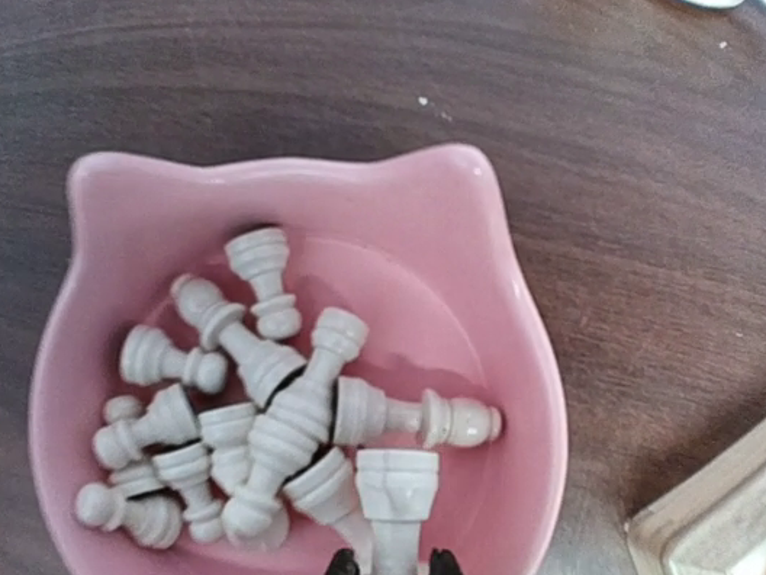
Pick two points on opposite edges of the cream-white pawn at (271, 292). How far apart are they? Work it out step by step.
Actual size: about 2.8 cm
Endpoints: (251, 231), (286, 337)
Apparent size = sqrt((286 - 251)^2 + (337 - 231)^2) = 112 px
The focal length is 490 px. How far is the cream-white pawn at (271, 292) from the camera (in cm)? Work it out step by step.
Depth = focal length * actual size / apparent size = 490 * 2.8 / 112 = 12.2 cm
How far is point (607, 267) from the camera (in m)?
0.14
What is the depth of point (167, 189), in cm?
9.4
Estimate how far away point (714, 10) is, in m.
0.16
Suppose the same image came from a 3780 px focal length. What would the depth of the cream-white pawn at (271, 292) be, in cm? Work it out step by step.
Depth = focal length * actual size / apparent size = 3780 * 2.8 / 112 = 94.5 cm
